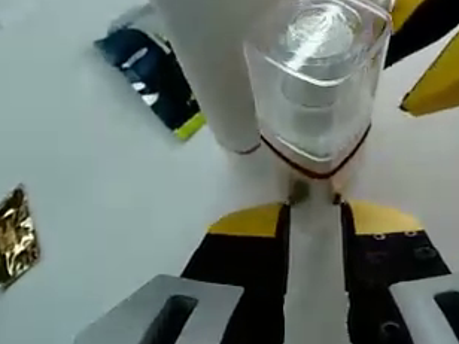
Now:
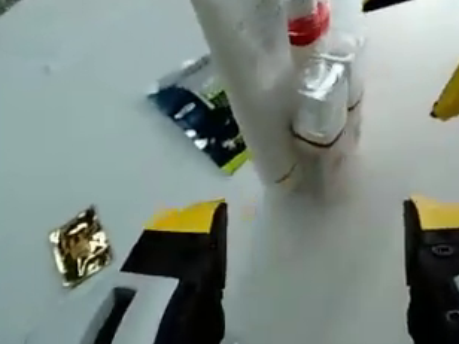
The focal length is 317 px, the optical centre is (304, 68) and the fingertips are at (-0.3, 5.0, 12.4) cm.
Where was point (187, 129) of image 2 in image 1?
[134, 81]
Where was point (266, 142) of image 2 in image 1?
[224, 98]
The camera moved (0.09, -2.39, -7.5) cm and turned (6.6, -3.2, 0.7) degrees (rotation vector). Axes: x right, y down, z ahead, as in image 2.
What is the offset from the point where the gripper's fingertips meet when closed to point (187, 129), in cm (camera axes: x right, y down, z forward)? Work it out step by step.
Same point in image 1: (134, 81)
Lens distortion: too large to triangulate
Estimated depth ~ 29.1 cm
Right of the camera ~ -11.5 cm
Down from the camera ~ 6.0 cm
From the fingertips = (right, down, depth) - fingertips = (-11.5, 6.0, 29.1) - (-0.3, 5.0, 12.4) = (-11.2, 1.0, 16.7) cm
Between the fingers? no
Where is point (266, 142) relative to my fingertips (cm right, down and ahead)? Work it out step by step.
Same point in image 1: (224, 98)
Lens distortion: small
Corrected for the turn = (224, 98) rotated by (-6.6, 3.2, -0.7) degrees = (242, 136)
Shift in x = 242 - 266 = -24 px
Pixels from centre = 242 - 304 = -62 px
Depth = (focal length * move right - pixels from centre * move ahead) / shift = (317 * 0.09 - (-62) * (-7.5)) / (-24) = (28.53 - 465) / (-24) = -436.47 / (-24) = 18.2 cm
Right of the camera = (x - centre x) * depth / focal length = (266 - 304) * 18.2 / 317 = -2.2 cm
Down from the camera = (y - centre y) * depth / focal length = (142 - 68) * 18.2 / 317 = 4.2 cm
From the fingertips = (right, down, depth) - fingertips = (-2.2, 4.2, 18.2) - (-0.3, 5.0, 12.4) = (-1.9, -0.8, 5.8) cm
Between the fingers? no
